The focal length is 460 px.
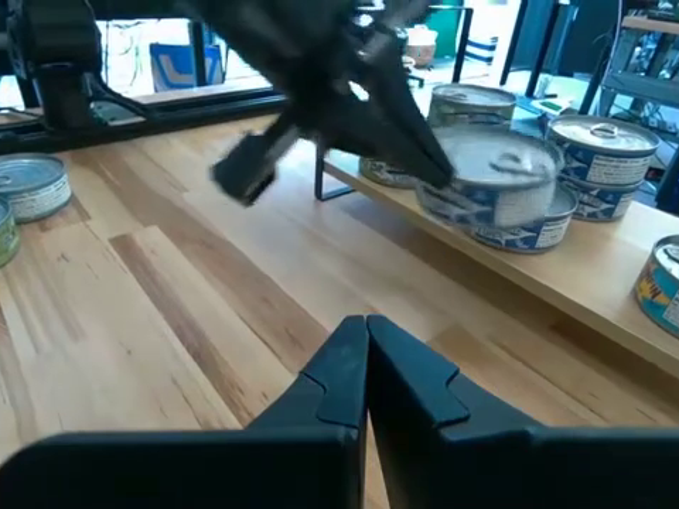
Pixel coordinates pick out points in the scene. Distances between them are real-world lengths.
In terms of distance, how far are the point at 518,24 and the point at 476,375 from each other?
3.969 meters

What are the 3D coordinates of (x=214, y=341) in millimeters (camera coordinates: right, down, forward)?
(-84, 58, 306)

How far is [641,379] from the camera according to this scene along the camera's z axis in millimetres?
310

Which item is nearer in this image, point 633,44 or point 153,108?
point 153,108

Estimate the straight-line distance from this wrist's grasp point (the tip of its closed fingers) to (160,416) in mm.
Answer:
195

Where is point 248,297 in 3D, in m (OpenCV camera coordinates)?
(-0.069, 0.033, 0.347)

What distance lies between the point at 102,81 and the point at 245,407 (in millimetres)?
481

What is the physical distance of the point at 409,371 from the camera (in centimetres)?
7.6

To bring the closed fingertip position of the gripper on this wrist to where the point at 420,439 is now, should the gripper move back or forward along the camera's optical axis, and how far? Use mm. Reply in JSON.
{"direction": "back", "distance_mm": 44}

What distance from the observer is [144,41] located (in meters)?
2.617

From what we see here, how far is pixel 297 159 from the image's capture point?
1.881 feet

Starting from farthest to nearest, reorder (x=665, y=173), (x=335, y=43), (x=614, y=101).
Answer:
(x=614, y=101), (x=665, y=173), (x=335, y=43)

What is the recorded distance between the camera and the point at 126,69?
2.632m

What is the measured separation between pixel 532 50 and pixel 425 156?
3.959m

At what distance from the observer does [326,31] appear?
0.764 feet

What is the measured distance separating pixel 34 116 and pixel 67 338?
0.410m

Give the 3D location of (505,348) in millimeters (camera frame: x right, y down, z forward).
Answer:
(116, 66, 324)

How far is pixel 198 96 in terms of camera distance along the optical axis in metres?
0.691

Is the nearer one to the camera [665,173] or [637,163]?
[637,163]

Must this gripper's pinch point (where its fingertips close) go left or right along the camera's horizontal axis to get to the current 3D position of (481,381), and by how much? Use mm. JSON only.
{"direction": "right", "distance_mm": 83}

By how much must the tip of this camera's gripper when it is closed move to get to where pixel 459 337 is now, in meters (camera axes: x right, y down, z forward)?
(0.077, 0.040, 0.221)

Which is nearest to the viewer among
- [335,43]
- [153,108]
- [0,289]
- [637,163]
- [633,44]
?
[335,43]

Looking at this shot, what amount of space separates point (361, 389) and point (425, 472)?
1.4 cm

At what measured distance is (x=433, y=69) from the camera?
4130 millimetres

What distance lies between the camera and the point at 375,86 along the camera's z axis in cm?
24.7

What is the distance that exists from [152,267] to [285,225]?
0.128 metres

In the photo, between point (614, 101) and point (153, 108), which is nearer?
point (153, 108)
